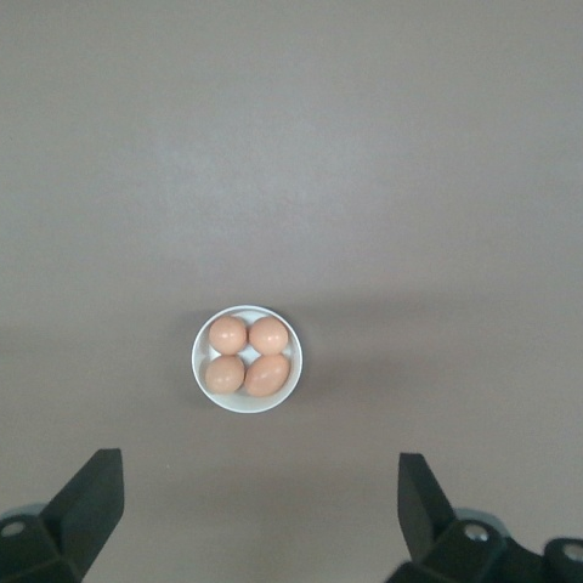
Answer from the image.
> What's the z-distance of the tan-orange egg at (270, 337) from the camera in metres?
~0.498 m
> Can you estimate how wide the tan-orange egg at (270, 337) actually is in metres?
~0.042 m
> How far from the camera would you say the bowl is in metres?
~0.519 m
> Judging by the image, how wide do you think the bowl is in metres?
~0.120 m
